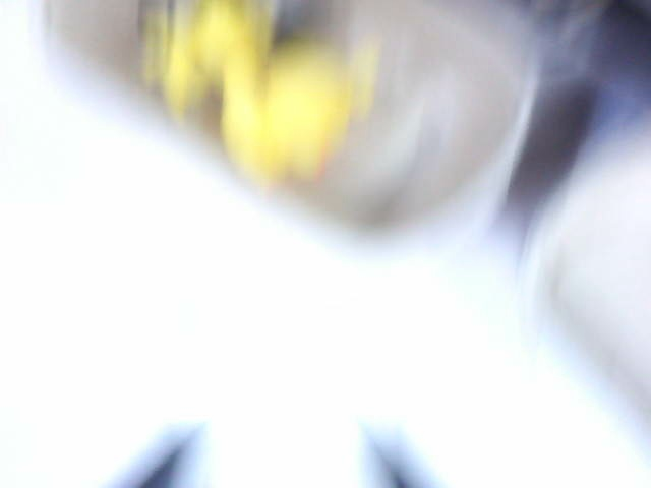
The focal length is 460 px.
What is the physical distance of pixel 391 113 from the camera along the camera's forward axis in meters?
0.208

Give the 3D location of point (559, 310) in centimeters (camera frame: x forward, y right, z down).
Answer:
(21.2, 10.4, 3.1)

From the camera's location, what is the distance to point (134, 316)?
0.220 m

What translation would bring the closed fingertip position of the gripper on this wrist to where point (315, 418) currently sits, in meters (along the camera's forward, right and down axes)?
(0.122, 0.002, 0.046)

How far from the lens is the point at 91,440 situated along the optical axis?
0.732ft

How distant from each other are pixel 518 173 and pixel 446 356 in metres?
0.090

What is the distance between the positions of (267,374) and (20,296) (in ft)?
0.407

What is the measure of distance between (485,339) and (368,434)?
0.070 m

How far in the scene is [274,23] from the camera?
0.195m

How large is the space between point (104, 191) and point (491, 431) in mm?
213

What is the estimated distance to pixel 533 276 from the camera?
213mm

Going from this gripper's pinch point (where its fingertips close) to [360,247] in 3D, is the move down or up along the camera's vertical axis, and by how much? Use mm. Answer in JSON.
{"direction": "up", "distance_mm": 35}

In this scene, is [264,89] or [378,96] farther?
[378,96]

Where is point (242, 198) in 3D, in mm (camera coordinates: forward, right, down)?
(218, -42, -21)

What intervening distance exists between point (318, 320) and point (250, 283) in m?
0.037

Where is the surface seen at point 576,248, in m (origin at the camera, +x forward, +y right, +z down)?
(0.209, 0.110, 0.003)

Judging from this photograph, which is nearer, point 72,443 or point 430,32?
point 430,32

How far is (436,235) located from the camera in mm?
214

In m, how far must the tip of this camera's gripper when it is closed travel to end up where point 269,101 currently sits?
0.127

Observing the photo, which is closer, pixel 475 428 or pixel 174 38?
pixel 174 38

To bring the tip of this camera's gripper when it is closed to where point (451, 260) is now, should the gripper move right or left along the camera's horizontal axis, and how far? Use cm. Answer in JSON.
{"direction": "right", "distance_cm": 6.4}

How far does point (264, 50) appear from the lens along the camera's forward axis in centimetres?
19.1

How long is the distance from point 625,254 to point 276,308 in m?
0.160

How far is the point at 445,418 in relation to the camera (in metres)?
0.216

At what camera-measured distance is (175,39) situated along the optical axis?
191 millimetres
